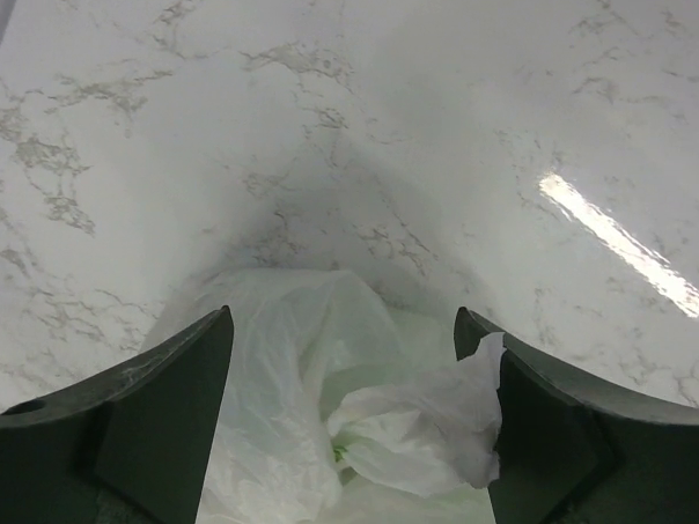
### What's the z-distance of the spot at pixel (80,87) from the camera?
326 millimetres from the camera.

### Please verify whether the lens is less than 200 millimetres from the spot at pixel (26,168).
no

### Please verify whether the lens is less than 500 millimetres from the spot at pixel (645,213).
yes

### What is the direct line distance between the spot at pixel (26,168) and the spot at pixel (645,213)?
Approximately 440 millimetres.

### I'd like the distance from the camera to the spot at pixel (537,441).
Somewhere near 87 millimetres.

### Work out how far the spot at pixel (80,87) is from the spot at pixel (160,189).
It comes to 95 millimetres.

